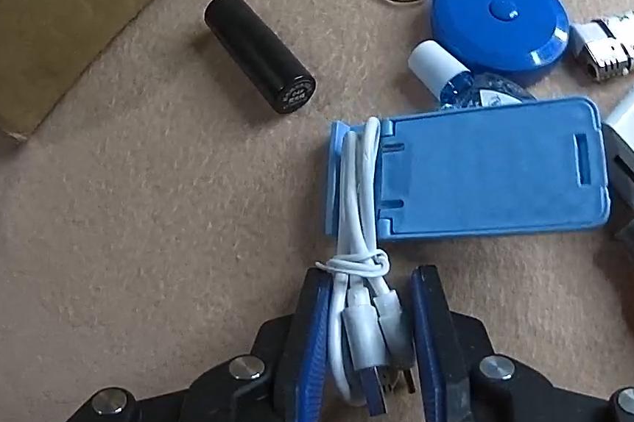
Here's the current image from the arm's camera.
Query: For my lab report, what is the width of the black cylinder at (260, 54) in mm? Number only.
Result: 16
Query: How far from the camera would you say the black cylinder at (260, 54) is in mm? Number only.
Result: 142
